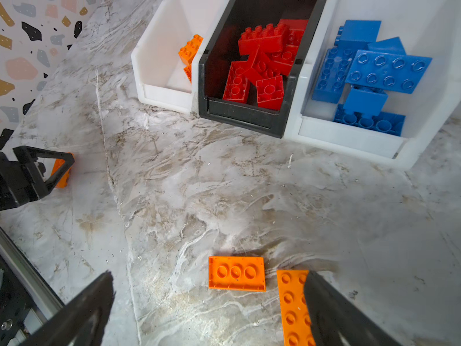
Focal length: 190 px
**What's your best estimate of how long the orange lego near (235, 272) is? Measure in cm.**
6 centimeters.

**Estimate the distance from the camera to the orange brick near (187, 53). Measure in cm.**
34 centimeters.

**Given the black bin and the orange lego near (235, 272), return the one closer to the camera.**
The orange lego.

